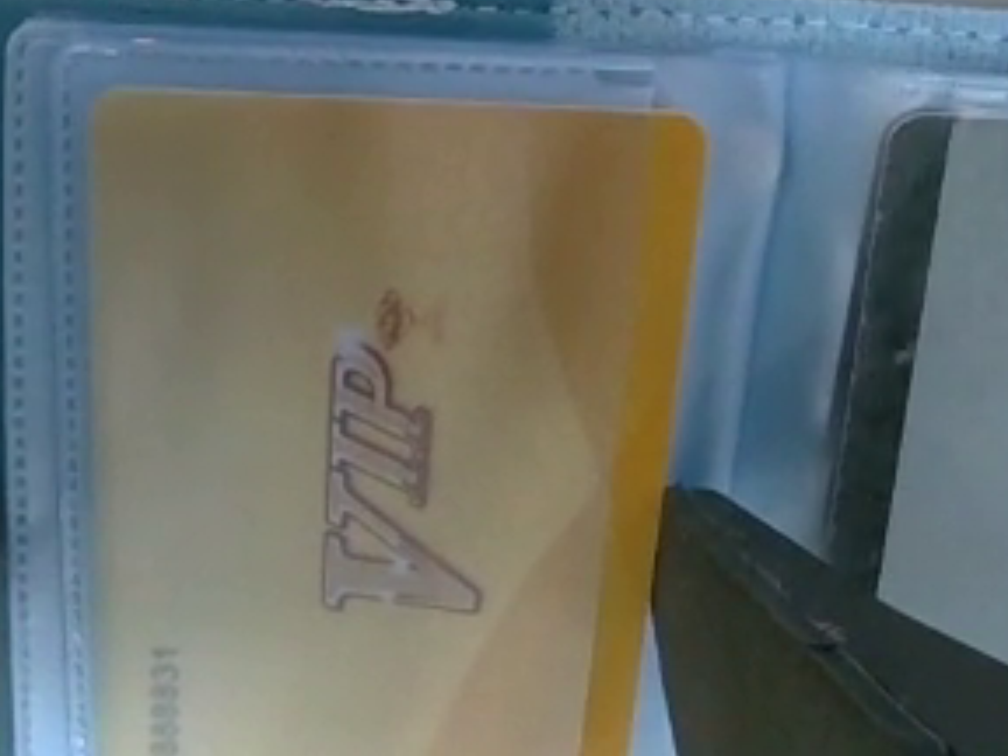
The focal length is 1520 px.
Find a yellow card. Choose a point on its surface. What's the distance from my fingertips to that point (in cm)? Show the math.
Where the fingertips would meet: pixel (321, 513), depth: about 14.9 cm
Yellow card: pixel (386, 267), depth: about 13.6 cm
Ahead = object depth - fingertip depth = 13.6 - 14.9 = -1.3 cm
Right of the fingertips: about 0.6 cm
Down from the fingertips: about -2.4 cm
Straight-line distance = sqrt(ahead^2 + right^2 + down^2) = sqrt((-1.3)^2 + 0.6^2 + (-2.4)^2) = 2.8 cm
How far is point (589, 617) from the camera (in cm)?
14.7
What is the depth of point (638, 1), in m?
0.14
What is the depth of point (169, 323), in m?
0.14
